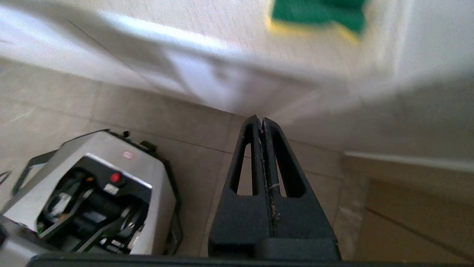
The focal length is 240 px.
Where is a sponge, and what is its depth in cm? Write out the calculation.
Pixel: (318, 15)
Edge pixels: (267, 21), (365, 21)
Span in pixels = 365 - 267 = 98 px
Physical span ~ 10.6 cm
Distance from the camera = focal length * physical span / span in pixels = 240 * 10.6 / 98 = 26.0 cm
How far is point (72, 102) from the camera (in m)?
1.017
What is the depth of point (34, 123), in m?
1.000
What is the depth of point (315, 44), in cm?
25.6
